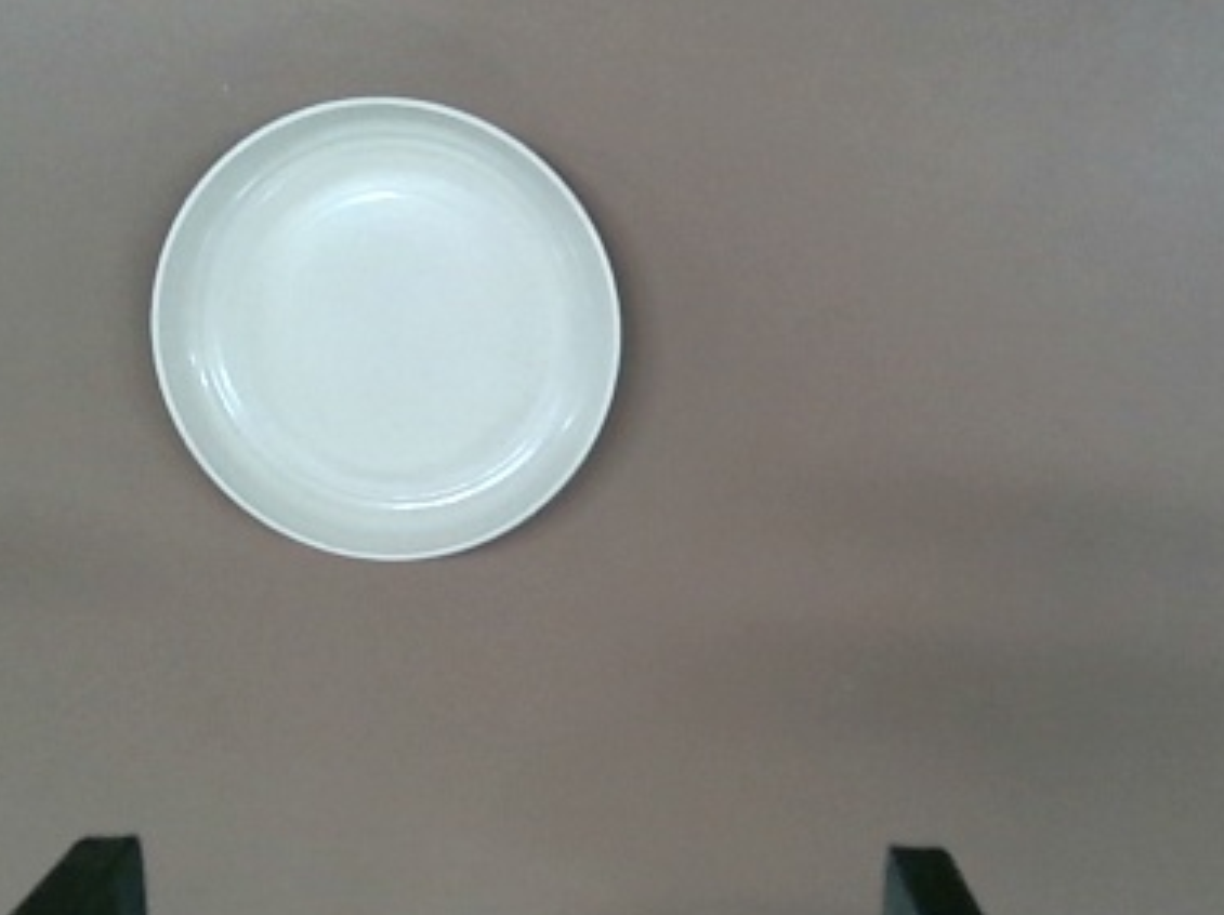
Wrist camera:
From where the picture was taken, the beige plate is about 21.8 inches away.
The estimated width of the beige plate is 7.9 inches.
